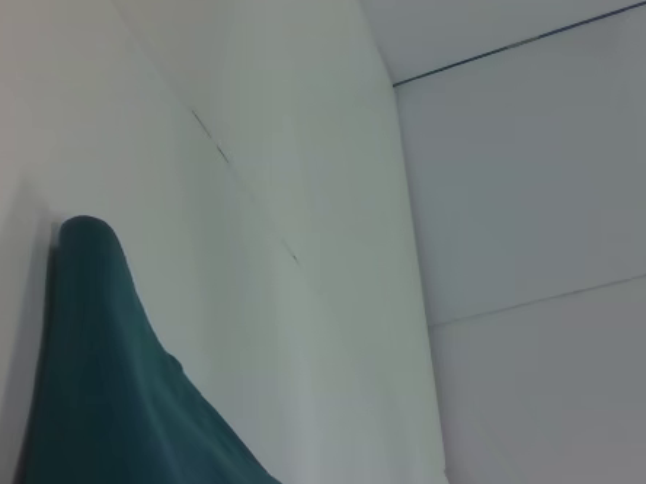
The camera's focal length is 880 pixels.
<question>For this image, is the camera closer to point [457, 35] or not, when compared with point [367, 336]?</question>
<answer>No</answer>
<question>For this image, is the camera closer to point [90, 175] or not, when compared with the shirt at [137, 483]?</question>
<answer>No</answer>
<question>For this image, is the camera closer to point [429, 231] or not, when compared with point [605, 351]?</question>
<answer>No</answer>
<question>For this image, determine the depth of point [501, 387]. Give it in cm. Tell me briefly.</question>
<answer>Somewhere near 100.4 centimetres.</answer>
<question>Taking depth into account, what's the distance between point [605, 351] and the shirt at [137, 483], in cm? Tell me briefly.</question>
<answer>Roughly 81.7 centimetres in a straight line.</answer>
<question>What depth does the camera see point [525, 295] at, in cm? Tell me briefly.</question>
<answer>Somewhere near 104.8 centimetres.</answer>
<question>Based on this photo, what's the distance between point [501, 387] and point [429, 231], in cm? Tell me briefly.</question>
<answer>About 23.0 centimetres apart.</answer>
